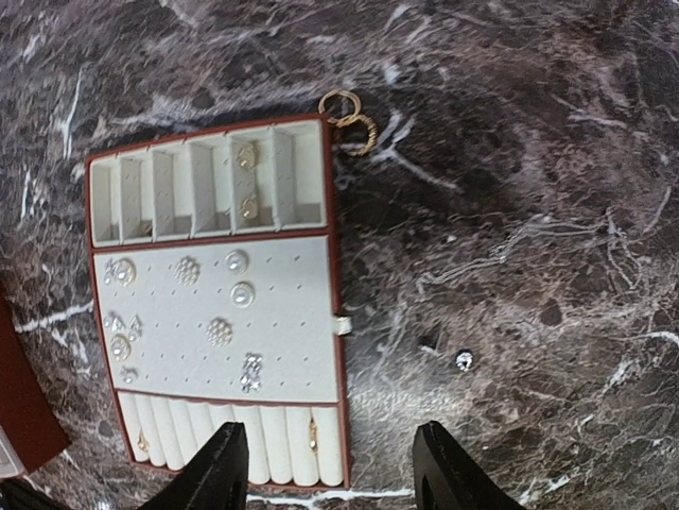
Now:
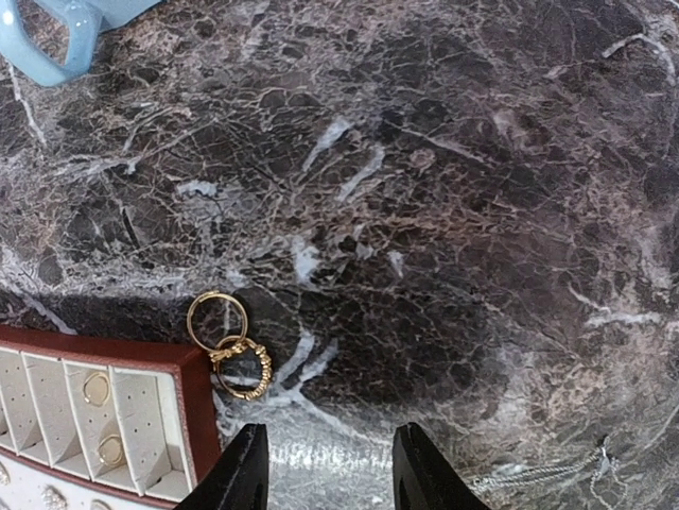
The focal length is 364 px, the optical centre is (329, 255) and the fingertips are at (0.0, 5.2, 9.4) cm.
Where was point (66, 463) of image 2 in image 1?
[206, 231]
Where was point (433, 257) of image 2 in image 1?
[463, 71]
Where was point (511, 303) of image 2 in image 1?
[516, 98]
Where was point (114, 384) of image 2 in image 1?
[272, 139]
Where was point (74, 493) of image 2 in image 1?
[210, 255]
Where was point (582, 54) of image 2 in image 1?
out of view
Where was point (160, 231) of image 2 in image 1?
[296, 64]
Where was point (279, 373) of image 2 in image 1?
[379, 138]
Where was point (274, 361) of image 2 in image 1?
[377, 128]
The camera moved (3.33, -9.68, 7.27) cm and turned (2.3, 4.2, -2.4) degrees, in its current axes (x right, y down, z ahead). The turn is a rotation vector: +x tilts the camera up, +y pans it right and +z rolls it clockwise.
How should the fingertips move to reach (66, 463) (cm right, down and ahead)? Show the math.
In image 1: (206, 231)
Lens distortion: too large to triangulate
Estimated depth: about 11.0 cm
Right of the camera: about -11.3 cm
Down from the camera: about 8.9 cm
From the fingertips = (right, down, depth) - fingertips = (-11.3, 8.9, 11.0) - (0.0, 5.2, 9.4) = (-11.3, 3.7, 1.6) cm
Between the fingers? no
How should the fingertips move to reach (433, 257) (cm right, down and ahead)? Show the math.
In image 1: (463, 71)
Lens distortion: too large to triangulate
Estimated depth: about 12.0 cm
Right of the camera = (x - centre x) * depth / focal length = (433 - 329) * 12.0 / 364 = 3.4 cm
Down from the camera = (y - centre y) * depth / focal length = (257 - 255) * 12.0 / 364 = 0.1 cm
From the fingertips = (right, down, depth) - fingertips = (3.4, 0.1, 12.0) - (0.0, 5.2, 9.4) = (3.4, -5.1, 2.6) cm
Between the fingers? no
